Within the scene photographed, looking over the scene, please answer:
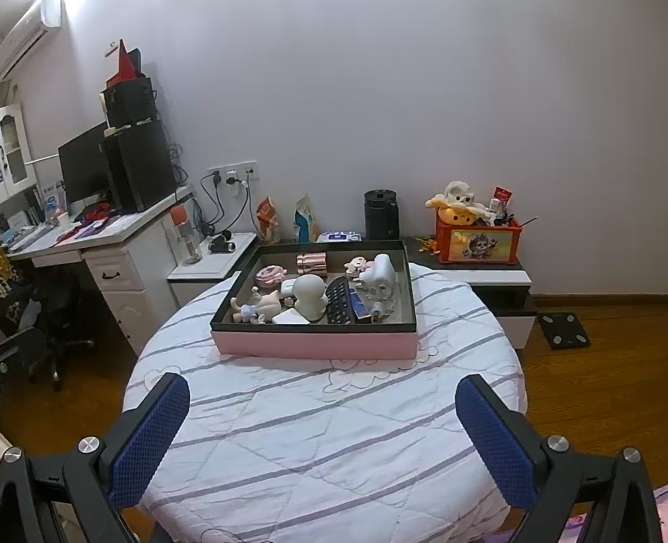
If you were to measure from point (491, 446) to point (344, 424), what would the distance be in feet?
0.927

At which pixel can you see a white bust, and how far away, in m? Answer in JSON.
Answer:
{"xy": [309, 295], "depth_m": 0.473}

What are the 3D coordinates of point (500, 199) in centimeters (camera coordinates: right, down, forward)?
(70.8, -31.2, 120.6)

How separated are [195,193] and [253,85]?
0.604 meters

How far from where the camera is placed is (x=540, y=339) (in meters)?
1.289

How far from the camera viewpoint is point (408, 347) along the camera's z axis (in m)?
0.399

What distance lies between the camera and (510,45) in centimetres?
91.3

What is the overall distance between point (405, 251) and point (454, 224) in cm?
64.1

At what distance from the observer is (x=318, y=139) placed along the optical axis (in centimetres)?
127.0

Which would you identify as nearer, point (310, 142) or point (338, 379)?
point (338, 379)

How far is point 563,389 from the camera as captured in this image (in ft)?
3.362

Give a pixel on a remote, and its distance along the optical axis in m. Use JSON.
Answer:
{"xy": [339, 300], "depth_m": 0.493}

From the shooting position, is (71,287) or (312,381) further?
(71,287)

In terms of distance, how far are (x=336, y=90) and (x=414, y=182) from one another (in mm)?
509

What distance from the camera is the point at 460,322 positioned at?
0.452m

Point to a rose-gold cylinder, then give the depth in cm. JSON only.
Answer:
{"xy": [310, 261], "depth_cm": 57.5}

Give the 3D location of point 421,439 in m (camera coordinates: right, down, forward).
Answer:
(0.096, 0.179, 0.300)

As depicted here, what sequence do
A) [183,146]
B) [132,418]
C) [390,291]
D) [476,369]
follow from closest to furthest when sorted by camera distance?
[132,418] < [476,369] < [390,291] < [183,146]

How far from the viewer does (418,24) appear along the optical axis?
95.2 centimetres

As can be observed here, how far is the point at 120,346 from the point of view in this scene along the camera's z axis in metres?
1.558
